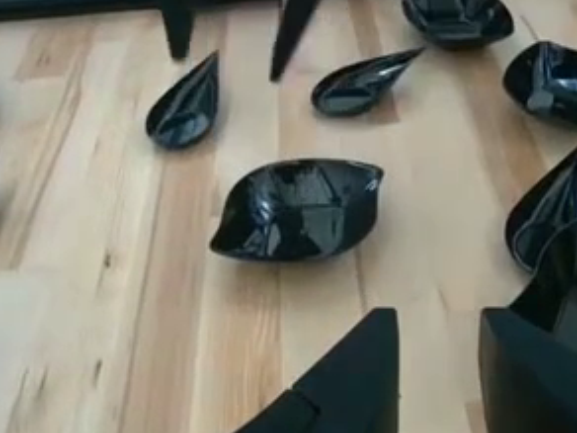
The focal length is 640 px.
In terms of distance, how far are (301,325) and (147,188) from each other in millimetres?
158

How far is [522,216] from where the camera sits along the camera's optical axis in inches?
14.19

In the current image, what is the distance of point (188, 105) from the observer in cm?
47.9

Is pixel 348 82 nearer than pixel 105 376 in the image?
No

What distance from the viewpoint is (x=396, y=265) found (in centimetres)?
36.3

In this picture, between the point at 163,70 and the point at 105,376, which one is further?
the point at 163,70

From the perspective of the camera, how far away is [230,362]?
1.090 ft

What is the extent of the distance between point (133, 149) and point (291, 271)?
6.76 inches

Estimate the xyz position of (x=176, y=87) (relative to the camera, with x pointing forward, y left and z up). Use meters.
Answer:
(0.491, 0.080, 0.094)

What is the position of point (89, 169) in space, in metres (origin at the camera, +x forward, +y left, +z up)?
(0.464, 0.134, 0.032)

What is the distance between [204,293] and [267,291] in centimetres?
3.6

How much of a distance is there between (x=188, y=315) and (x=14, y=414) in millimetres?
93

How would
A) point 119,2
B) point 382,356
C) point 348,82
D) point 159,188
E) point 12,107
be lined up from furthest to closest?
point 119,2, point 12,107, point 348,82, point 159,188, point 382,356

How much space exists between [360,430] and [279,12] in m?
0.58

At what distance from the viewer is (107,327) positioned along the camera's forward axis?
0.36 meters

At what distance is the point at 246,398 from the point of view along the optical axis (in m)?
0.32

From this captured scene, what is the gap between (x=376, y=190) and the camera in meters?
0.37

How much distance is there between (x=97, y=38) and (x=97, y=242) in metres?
0.26

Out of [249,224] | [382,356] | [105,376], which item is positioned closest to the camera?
[382,356]

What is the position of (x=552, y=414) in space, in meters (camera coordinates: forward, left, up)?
(0.068, -0.030, -0.022)

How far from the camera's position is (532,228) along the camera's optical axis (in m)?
0.35

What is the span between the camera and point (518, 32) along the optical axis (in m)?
0.53

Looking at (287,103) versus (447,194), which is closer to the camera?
(447,194)
